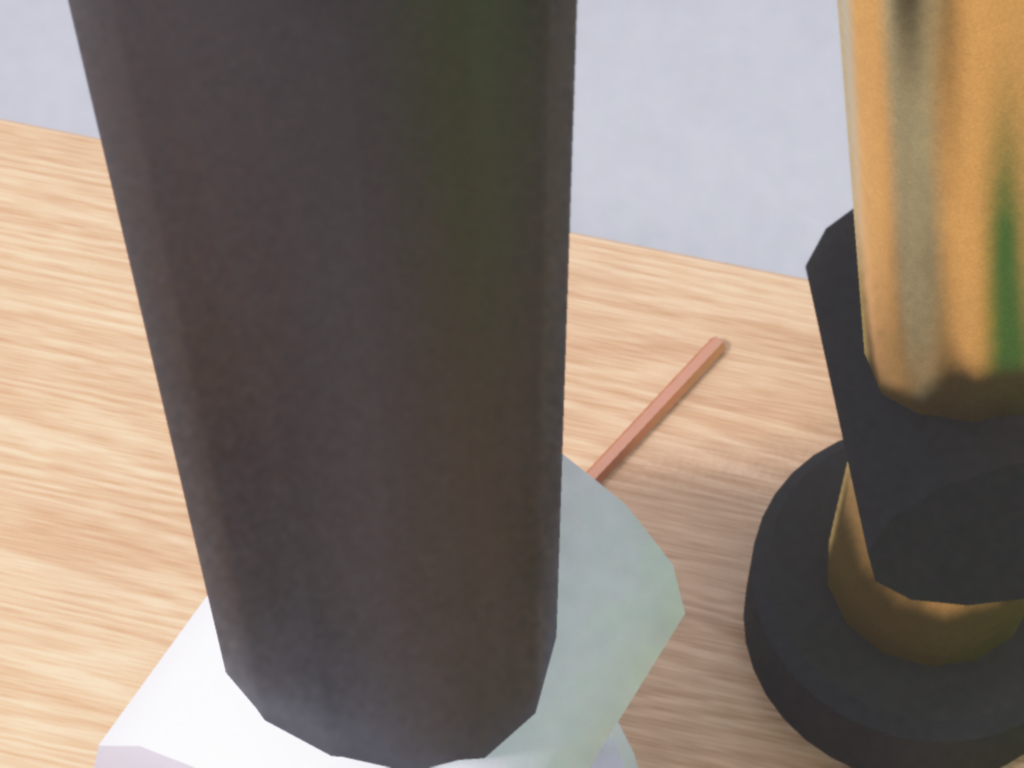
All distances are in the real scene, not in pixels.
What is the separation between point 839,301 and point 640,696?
0.489 feet

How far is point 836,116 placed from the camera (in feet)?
6.313

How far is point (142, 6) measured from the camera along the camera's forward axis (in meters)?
0.310

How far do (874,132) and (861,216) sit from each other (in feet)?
0.133

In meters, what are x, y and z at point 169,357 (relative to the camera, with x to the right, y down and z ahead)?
(-0.053, -0.004, 0.396)

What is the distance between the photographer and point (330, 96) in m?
0.315

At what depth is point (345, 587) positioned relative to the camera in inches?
17.06

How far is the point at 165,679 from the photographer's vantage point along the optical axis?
0.524m

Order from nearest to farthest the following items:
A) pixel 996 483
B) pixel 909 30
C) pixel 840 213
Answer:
pixel 909 30, pixel 996 483, pixel 840 213

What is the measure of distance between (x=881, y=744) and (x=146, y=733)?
21.1cm

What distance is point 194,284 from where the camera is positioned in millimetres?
363

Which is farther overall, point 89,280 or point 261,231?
point 89,280

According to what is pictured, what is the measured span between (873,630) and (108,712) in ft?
0.653

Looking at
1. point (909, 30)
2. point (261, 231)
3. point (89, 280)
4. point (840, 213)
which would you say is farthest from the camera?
point (840, 213)

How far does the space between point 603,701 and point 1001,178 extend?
0.148 m

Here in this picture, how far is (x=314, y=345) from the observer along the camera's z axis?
366mm

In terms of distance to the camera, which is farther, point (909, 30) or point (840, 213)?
point (840, 213)

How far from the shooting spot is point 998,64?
16.80 inches

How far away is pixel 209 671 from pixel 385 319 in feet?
0.567

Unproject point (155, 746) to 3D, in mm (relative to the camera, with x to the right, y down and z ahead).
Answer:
(-70, 71, 506)

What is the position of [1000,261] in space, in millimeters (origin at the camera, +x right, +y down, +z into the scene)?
(91, -23, 480)

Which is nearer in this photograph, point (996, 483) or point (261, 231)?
point (261, 231)

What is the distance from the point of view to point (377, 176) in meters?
0.331
